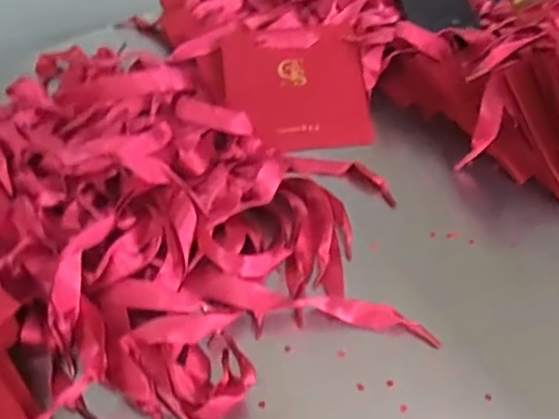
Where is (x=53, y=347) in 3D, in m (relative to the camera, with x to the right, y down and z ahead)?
(-0.159, 0.097, 0.398)

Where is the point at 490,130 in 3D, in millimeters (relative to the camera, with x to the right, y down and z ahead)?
(195, -73, 517)

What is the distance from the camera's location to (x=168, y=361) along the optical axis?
14.78 inches

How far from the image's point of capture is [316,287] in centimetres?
45.2

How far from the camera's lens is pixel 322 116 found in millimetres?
578

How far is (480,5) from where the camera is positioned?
620mm

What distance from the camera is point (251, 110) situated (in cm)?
57.6

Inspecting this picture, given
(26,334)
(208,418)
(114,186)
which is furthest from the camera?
(114,186)

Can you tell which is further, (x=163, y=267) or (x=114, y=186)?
(x=114, y=186)

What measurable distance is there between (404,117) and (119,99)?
0.30m

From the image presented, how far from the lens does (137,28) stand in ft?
2.30

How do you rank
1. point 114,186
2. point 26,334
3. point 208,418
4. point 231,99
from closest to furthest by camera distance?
point 208,418
point 26,334
point 114,186
point 231,99

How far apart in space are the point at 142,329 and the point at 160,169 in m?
0.13

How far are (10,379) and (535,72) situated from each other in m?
0.46

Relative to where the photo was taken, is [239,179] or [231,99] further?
[231,99]

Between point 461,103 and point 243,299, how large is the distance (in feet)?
0.93

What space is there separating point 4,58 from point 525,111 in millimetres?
1097

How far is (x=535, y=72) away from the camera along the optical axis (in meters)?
0.48

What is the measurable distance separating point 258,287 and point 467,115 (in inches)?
10.62

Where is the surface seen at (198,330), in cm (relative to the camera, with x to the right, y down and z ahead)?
(-5.8, 8.7, 40.3)

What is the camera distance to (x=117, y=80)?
1.787 feet

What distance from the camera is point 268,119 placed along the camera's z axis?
57.3 cm

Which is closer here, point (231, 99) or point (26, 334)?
point (26, 334)
